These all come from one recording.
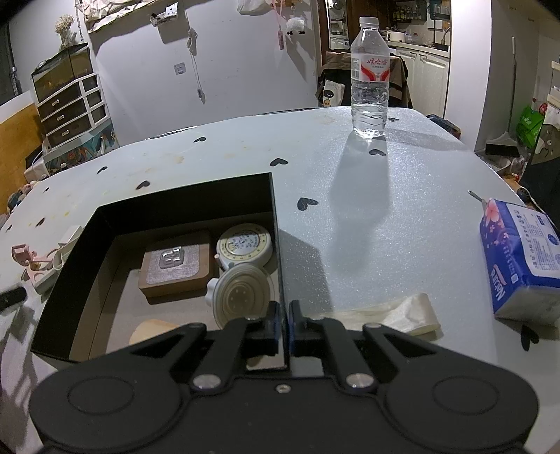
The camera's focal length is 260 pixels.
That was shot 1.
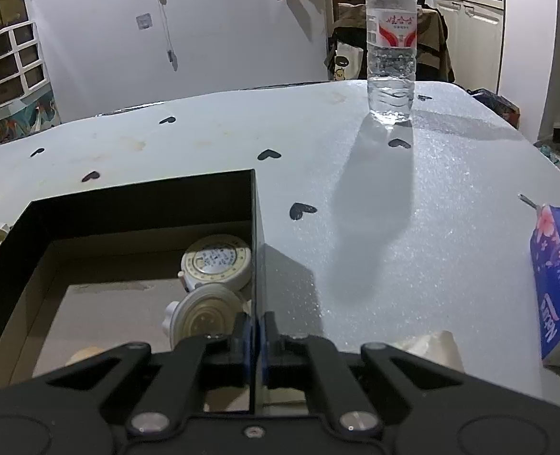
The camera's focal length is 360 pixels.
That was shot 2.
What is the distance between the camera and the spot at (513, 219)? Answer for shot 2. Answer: 11.2 inches
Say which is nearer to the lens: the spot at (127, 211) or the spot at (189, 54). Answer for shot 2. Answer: the spot at (127, 211)
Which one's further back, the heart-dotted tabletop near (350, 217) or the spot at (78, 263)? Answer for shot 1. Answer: the heart-dotted tabletop near (350, 217)
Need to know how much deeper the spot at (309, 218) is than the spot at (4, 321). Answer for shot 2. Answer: 4.5 inches
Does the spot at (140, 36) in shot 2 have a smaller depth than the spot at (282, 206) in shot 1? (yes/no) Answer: no
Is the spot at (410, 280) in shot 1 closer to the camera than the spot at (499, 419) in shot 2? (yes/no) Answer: no
